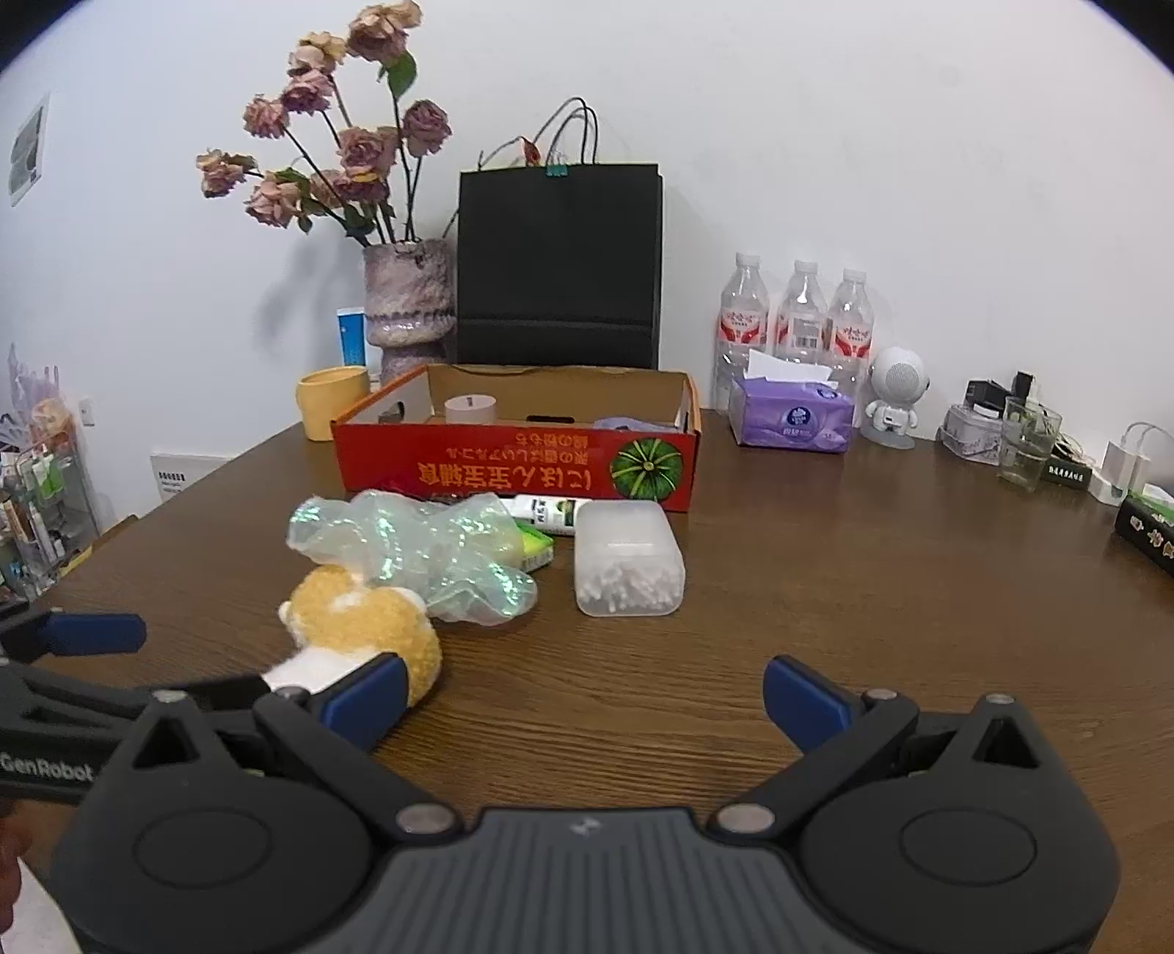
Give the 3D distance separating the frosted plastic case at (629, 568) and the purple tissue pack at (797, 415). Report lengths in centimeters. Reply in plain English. The frosted plastic case at (629, 568) and the purple tissue pack at (797, 415) sit about 37.0 cm from each other.
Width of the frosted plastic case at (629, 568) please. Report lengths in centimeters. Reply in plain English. In reality, the frosted plastic case at (629, 568) is 6.4 cm wide.
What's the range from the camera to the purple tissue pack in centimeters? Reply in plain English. The depth at the purple tissue pack is 58.1 cm.
